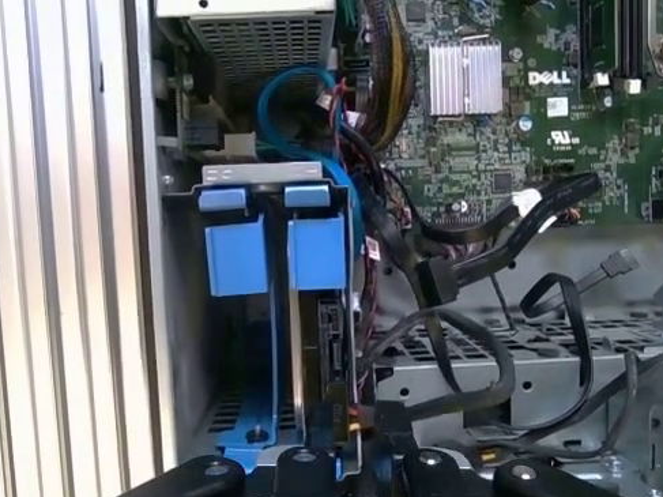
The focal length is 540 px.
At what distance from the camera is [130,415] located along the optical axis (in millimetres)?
358

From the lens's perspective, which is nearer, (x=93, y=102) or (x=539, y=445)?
(x=539, y=445)

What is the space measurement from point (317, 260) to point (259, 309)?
148 millimetres

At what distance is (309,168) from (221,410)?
5.55 inches

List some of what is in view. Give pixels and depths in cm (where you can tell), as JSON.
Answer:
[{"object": "motherboard", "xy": [530, 128], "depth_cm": 33.0}, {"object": "small dark plug", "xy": [385, 421]}, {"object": "disk", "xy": [331, 350], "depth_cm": 20.8}, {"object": "blue fittings", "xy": [226, 258], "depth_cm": 19.9}]

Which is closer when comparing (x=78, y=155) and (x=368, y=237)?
(x=368, y=237)

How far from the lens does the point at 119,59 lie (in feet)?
1.117

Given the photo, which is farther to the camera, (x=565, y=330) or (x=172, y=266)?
(x=565, y=330)

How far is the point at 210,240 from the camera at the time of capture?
0.197 metres

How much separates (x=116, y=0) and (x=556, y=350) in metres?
0.334

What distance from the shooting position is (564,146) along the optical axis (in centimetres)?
33.9

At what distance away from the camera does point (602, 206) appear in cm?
34.3

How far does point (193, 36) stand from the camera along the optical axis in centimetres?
20.1

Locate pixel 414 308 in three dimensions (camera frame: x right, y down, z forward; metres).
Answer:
(0.053, 0.039, 0.350)

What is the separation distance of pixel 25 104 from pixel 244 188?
8.98 inches

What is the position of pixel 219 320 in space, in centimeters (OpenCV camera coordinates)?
(-6.3, 4.0, 29.9)

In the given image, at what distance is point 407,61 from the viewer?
0.254 m

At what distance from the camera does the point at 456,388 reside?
25.9cm
